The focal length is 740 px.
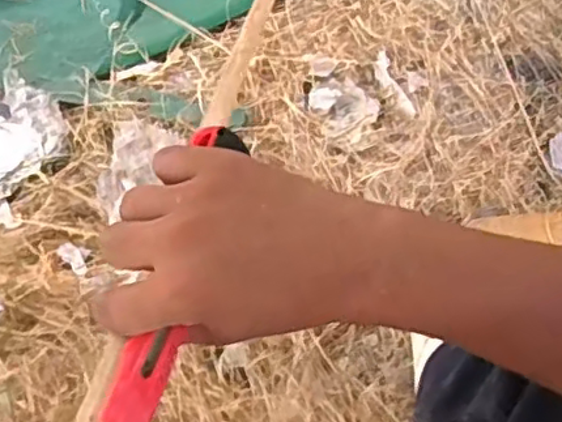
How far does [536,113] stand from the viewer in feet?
3.04

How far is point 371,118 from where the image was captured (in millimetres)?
922

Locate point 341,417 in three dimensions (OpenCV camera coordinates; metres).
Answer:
(0.067, 0.217, 0.805)

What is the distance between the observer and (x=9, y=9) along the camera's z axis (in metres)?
1.08

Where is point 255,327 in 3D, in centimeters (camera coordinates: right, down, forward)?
(-1.0, 5.0, 32.9)

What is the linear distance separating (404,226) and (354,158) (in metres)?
0.57

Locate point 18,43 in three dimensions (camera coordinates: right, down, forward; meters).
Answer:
(-0.361, -0.234, 1.036)

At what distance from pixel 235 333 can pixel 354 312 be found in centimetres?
5.3

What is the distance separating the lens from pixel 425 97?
930 mm

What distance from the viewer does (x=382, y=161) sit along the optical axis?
895 mm

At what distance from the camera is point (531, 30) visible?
99.4cm

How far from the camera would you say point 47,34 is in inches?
40.78

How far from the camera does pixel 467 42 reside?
96.4cm

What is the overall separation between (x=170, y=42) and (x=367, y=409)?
53.7 cm

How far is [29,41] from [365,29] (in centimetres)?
46.6

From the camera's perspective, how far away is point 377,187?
88.3 cm

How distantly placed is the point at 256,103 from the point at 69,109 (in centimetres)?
24.3

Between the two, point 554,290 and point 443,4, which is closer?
point 554,290

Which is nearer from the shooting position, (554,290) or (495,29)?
(554,290)

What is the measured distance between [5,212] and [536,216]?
0.63 metres
